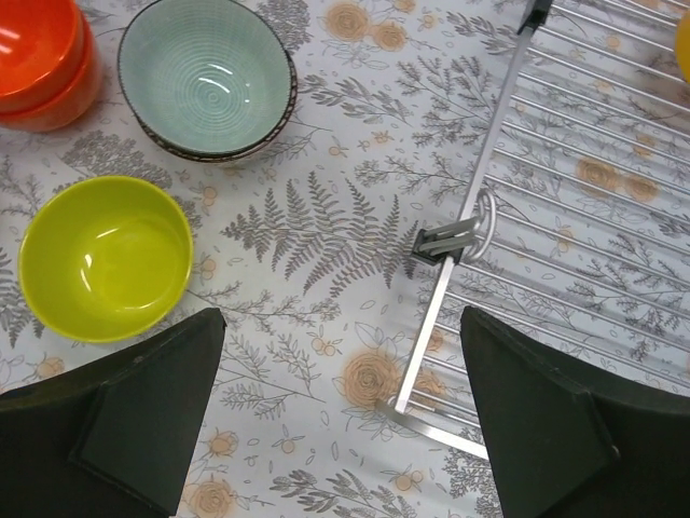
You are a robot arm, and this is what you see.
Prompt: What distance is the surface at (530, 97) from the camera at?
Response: 378 millimetres

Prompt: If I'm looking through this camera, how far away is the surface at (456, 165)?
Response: 361 millimetres

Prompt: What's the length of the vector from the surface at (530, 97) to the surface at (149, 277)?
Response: 358 millimetres

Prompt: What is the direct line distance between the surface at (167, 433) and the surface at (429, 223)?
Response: 280 millimetres

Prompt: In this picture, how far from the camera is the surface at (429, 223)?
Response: 349 millimetres

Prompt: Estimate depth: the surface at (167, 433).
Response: 104 millimetres

